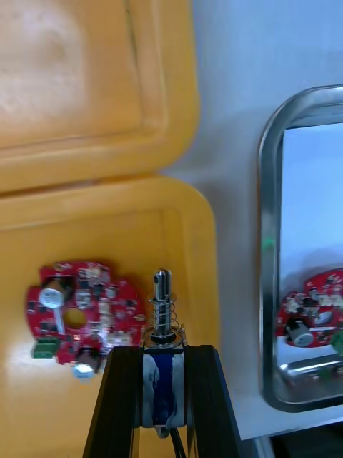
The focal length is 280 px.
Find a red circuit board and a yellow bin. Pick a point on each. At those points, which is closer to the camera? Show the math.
Red circuit board: pixel (110, 312), depth: about 20.4 cm
Yellow bin: pixel (80, 107), depth: about 17.6 cm
Compare the depths: 17.6 < 20.4
Closer to the camera: yellow bin
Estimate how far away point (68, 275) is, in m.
0.198
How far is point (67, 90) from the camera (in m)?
0.173
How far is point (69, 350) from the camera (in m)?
0.217
